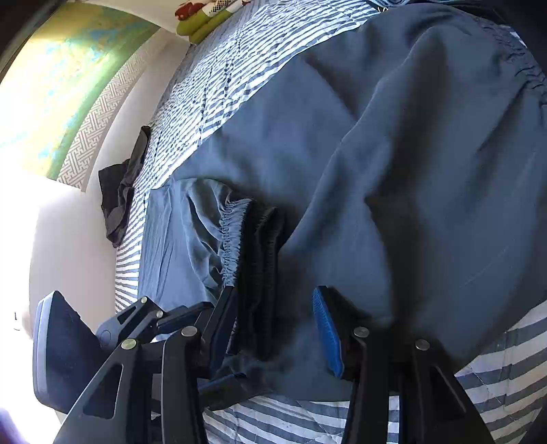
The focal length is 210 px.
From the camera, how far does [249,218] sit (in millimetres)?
147

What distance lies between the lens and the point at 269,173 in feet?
0.55

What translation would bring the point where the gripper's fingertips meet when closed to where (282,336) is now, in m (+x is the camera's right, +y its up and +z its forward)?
(0.004, -0.033, 0.006)

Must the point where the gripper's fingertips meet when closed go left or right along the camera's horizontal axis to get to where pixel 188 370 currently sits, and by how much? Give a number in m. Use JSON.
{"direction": "left", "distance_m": 0.028}

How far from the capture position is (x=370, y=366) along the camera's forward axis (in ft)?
0.18

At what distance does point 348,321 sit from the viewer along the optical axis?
0.08 meters

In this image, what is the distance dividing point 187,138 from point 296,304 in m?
0.35

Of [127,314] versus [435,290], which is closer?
[435,290]

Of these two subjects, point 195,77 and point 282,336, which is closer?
point 282,336

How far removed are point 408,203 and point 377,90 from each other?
6.7 centimetres

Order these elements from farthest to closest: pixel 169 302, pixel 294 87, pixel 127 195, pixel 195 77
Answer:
pixel 127 195
pixel 195 77
pixel 169 302
pixel 294 87

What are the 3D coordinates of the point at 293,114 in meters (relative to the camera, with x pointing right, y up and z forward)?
(0.015, 0.098, 0.148)

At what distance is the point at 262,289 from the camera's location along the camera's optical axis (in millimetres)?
138

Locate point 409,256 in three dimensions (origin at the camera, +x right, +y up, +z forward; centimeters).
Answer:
(6.6, -1.0, 8.9)

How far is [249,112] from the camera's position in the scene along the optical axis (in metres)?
0.18

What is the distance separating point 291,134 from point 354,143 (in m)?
0.07

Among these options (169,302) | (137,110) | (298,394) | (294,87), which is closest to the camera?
(298,394)

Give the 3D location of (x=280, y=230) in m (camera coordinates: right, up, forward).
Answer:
(0.004, 0.005, 0.145)

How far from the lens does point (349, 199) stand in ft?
0.36

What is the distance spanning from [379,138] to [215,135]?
0.20m

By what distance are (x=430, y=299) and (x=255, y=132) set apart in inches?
7.46

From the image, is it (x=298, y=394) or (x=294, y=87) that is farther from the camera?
(x=294, y=87)

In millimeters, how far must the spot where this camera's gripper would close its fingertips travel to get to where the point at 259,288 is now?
15

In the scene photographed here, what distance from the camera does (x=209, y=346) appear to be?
6.6 centimetres

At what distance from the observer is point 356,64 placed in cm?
10.5

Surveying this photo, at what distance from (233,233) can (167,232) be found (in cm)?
20.0

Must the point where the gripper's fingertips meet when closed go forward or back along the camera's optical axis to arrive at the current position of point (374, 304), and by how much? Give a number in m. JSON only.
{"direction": "back", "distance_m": 0.035}
